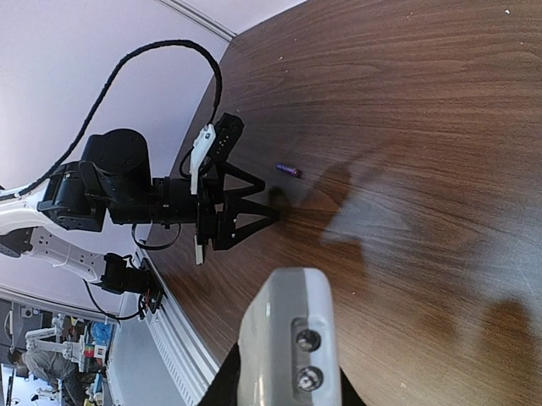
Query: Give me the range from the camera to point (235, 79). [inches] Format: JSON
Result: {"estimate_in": 26.0}
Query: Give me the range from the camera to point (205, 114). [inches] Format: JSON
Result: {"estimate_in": 29.1}
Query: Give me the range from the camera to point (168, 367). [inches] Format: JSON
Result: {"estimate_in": 19.2}
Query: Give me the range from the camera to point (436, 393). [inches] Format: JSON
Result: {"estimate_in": 6.7}
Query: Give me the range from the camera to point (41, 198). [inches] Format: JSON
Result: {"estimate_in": 10.6}
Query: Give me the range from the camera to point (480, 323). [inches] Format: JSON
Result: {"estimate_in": 6.6}
